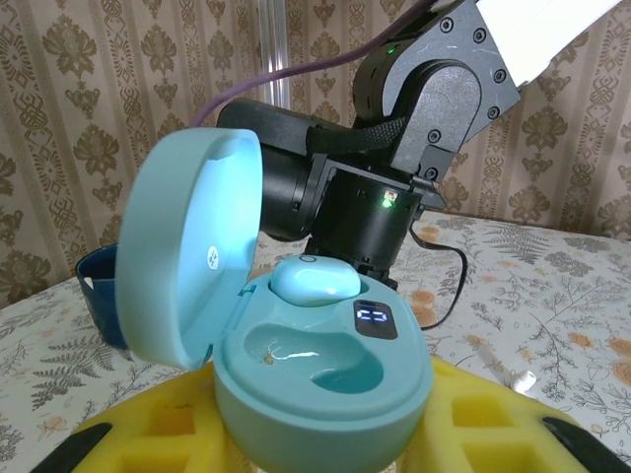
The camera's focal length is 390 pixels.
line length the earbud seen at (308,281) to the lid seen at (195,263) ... 1 inch
